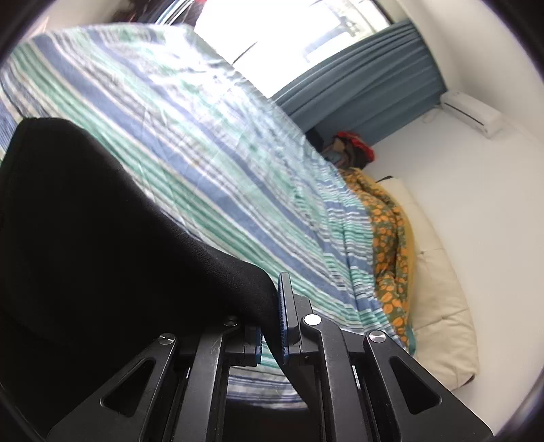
Q: Next, the distance between the striped bed sheet at (204, 136) and pixel (378, 275). Answer in centimetres.
A: 97.4 centimeters.
Q: Next, the distance between pixel (190, 63) and pixel (379, 124). Answer in centimetres.
A: 221.3 centimeters.
Q: Next, the distance between pixel (290, 105) and pixel (404, 248). Answer in centimetres.
A: 173.0 centimeters.
Q: Next, the distance between pixel (403, 220) and pixel (215, 85). Answer in centimetres.
A: 119.9 centimeters.
Q: Give me the depth of the striped bed sheet at (204, 136). Answer in centimetres.
A: 50.9 centimeters.
Q: What's the depth of pixel (379, 124) in this frame? Answer in centimetres.
A: 203.7 centimeters.
